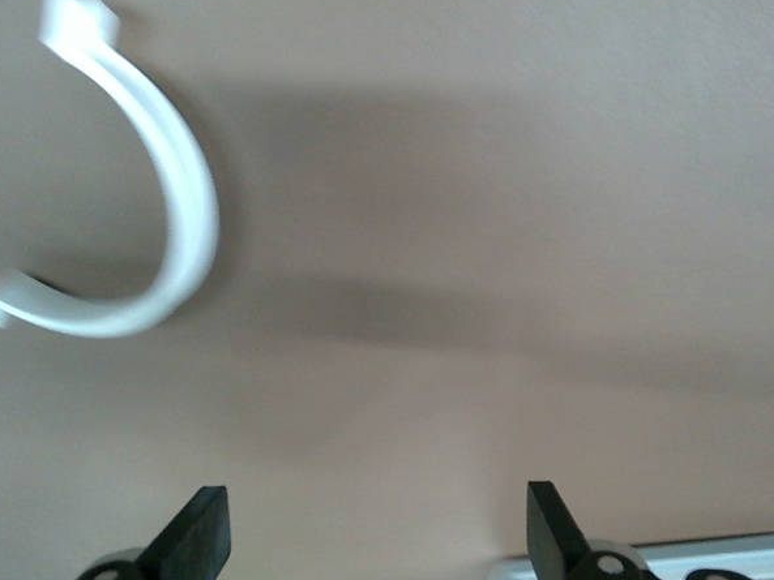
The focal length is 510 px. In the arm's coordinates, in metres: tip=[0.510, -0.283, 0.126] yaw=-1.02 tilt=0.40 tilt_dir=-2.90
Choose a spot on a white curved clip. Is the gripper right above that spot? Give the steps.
White curved clip: at (78, 28)
Going straight down, the gripper lands at: (423, 307)
Offset right in the picture ≈ -0.151 m
Offset up in the picture ≈ 0.142 m
Picture right, in the arm's axes = (cos(yaw), sin(yaw)) = (cos(-1.02), sin(-1.02)) = (0.523, -0.852)
Picture up, in the arm's axes = (-sin(yaw), cos(yaw)) = (0.852, 0.523)
Move = offset right × picture right + offset up × picture up = -0.151 × (0.523, -0.852) + 0.142 × (0.852, 0.523) = (0.042, 0.203) m
Target = tip + move = (0.510, -0.283) + (0.042, 0.203) = (0.552, -0.080) m
Length of the move = √(0.042² + 0.203²) = 0.207 m
Lined up (within 0.02 m)? 0.207 ≥ 0.02, so no
